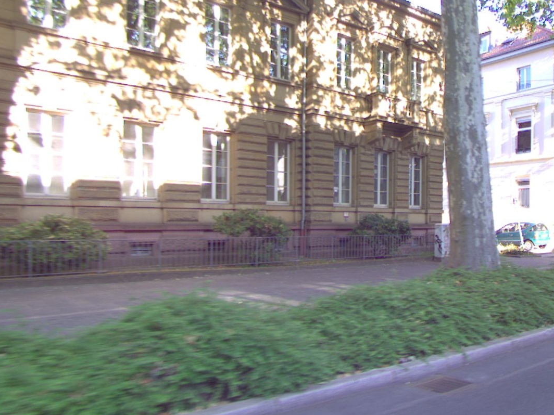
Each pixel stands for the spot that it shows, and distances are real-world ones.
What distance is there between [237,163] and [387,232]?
5.68m

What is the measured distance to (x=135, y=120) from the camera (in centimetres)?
1617

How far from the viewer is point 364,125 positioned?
802 inches

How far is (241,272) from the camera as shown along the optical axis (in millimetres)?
13409

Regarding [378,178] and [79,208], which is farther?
[378,178]

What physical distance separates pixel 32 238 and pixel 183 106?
6916 mm

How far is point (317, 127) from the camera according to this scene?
18968 millimetres

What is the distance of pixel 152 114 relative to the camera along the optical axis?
16.1 metres

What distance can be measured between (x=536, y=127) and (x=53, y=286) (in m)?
30.5

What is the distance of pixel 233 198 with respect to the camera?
17.8m

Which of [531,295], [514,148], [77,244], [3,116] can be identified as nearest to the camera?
[531,295]

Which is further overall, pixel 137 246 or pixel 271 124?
pixel 271 124

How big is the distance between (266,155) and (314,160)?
3479 mm

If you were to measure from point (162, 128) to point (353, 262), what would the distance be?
7.10 metres

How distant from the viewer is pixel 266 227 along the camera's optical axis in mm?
15198

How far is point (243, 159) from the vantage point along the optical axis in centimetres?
1771

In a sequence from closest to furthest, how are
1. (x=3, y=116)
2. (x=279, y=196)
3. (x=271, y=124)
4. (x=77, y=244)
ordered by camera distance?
(x=77, y=244), (x=3, y=116), (x=271, y=124), (x=279, y=196)

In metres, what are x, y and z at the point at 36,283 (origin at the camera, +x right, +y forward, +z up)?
(-4.81, 11.01, -1.48)

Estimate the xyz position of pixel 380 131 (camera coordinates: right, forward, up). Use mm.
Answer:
(4042, 19900, 2835)

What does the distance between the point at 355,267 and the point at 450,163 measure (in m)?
6.53

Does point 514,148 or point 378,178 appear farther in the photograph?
point 514,148

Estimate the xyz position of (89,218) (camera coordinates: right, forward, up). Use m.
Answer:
(-4.56, 13.26, -0.26)

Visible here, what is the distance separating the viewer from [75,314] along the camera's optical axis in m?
8.07
